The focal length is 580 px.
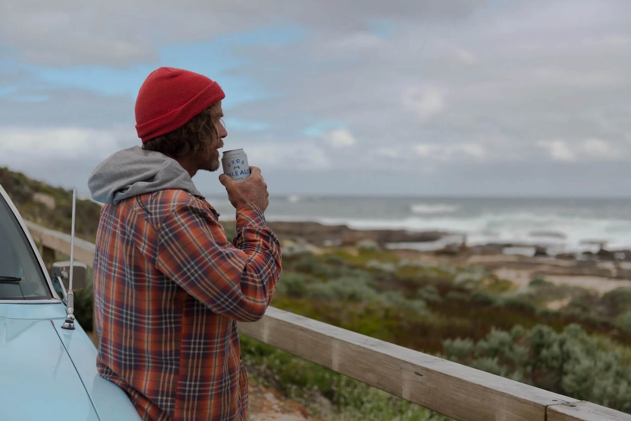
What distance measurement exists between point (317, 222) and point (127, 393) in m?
47.5

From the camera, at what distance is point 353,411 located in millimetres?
4457

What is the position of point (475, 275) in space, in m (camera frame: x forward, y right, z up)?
(17.44, 4.77, -1.95)

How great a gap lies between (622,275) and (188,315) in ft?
75.2

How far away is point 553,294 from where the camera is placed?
1398 centimetres

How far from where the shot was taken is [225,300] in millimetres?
1520

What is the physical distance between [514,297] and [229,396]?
37.7 feet

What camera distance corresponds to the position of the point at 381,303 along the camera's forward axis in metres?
10.5

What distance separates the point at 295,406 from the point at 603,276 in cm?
1998

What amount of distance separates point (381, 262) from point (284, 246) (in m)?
4.14

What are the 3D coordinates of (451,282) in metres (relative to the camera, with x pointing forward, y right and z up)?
(15.55, 3.63, -1.92)

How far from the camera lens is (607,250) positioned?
31.9 m

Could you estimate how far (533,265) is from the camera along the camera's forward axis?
25.6 meters

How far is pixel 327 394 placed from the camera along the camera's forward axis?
4980mm

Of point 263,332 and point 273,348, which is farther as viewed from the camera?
point 273,348

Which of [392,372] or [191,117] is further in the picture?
[392,372]

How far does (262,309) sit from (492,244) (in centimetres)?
3876

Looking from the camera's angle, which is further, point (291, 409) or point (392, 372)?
point (291, 409)

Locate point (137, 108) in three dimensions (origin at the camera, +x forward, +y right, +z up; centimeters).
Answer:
(172, -53, 30)

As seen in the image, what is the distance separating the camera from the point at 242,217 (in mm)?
1717

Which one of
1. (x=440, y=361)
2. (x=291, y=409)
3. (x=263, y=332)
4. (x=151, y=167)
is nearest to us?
(x=151, y=167)

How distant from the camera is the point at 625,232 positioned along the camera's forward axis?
49250 mm

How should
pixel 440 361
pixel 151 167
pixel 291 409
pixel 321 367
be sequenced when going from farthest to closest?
pixel 321 367
pixel 291 409
pixel 440 361
pixel 151 167
